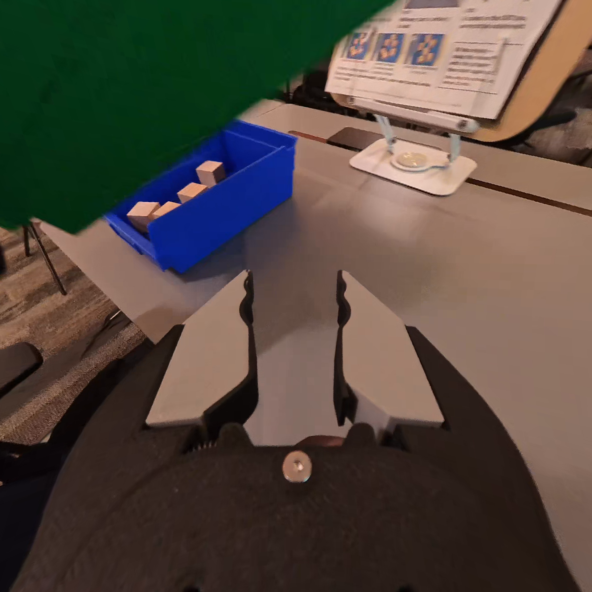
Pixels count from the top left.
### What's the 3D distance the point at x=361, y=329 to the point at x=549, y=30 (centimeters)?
about 45.0 cm

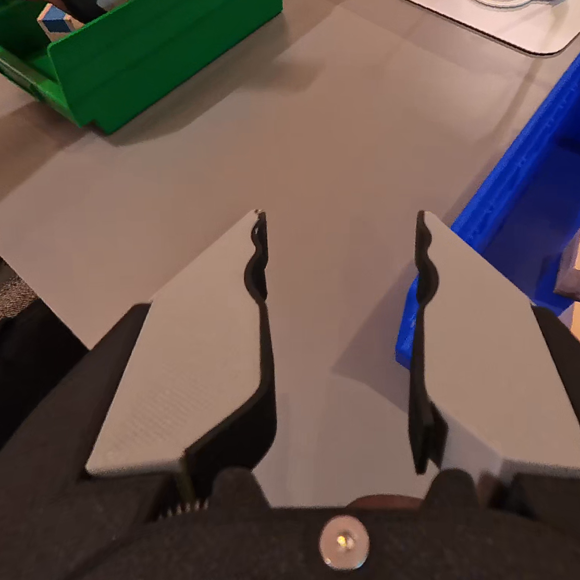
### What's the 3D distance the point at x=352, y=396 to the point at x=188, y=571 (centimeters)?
about 24.6 cm

